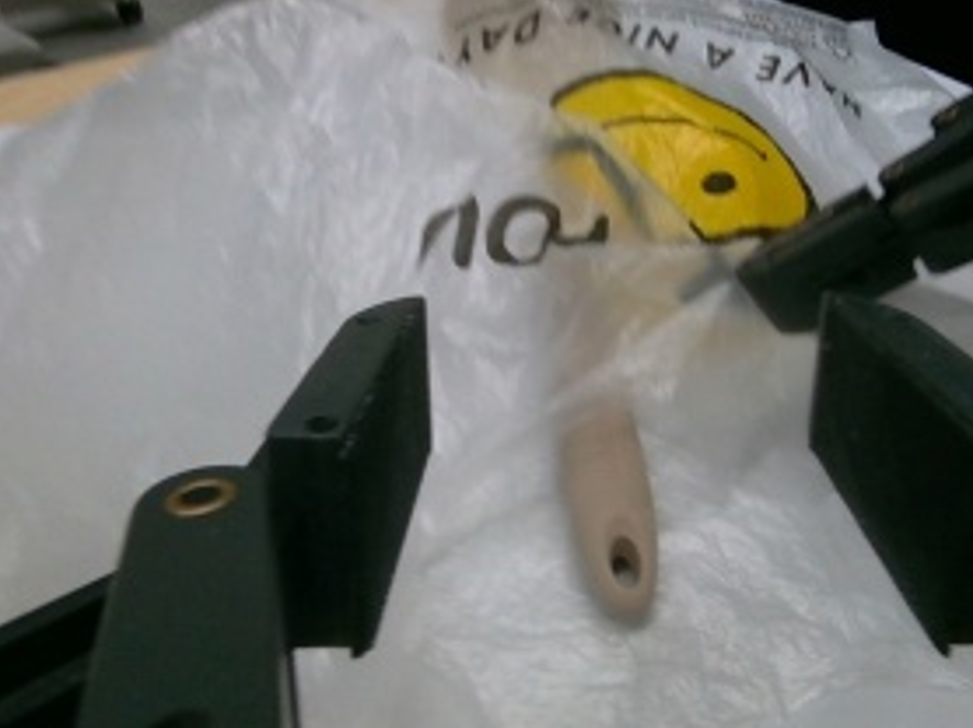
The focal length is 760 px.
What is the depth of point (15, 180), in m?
0.312
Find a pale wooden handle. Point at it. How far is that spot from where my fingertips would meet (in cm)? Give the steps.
Where the fingertips would meet: pixel (607, 358), depth ≈ 11.4 cm
Pale wooden handle: pixel (607, 509), depth ≈ 20.4 cm
Forward = object depth - fingertip depth = 20.4 - 11.4 = 9.0 cm
Right of the fingertips ≈ 0.8 cm
Down from the fingertips ≈ 4.6 cm
Straight-line distance = sqrt(forward^2 + right^2 + down^2) = sqrt(9.0^2 + 0.8^2 + 4.6^2) = 10.1 cm
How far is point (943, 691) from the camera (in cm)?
18.2
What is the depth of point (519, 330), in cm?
25.3
